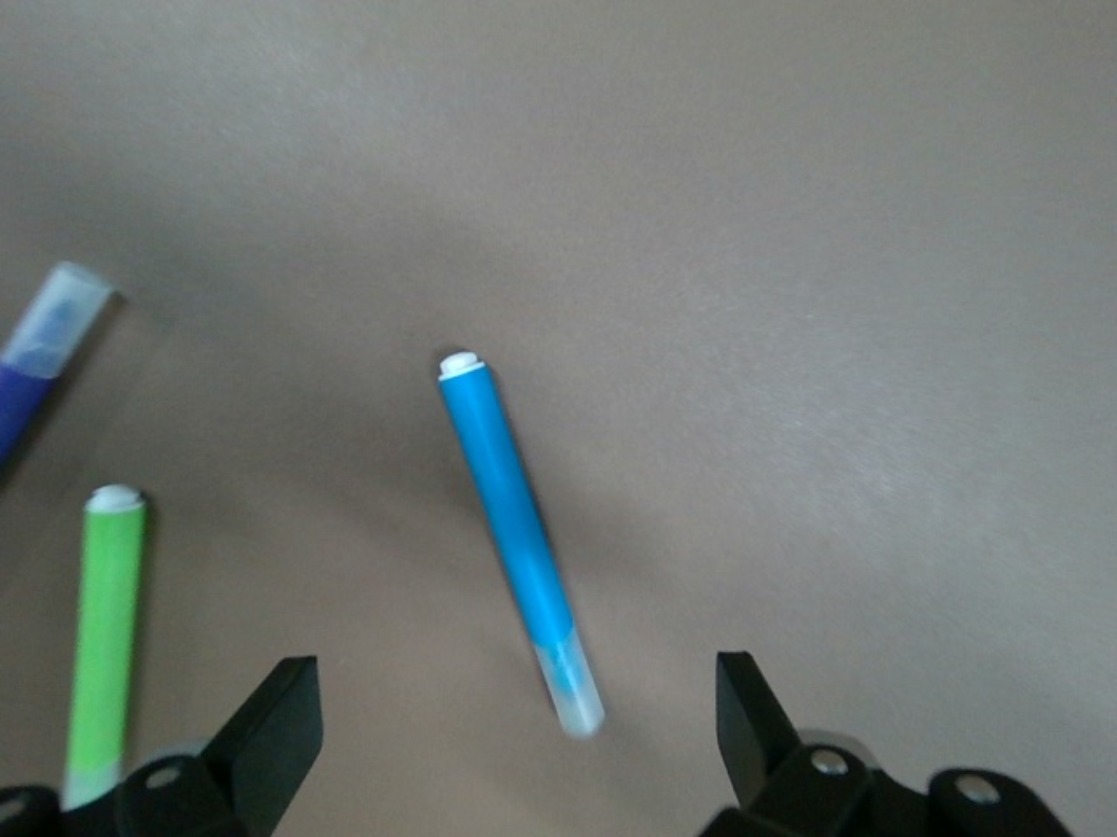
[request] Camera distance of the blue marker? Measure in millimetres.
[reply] around 214 mm
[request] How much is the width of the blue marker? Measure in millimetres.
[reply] around 17 mm
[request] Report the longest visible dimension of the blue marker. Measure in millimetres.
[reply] around 135 mm
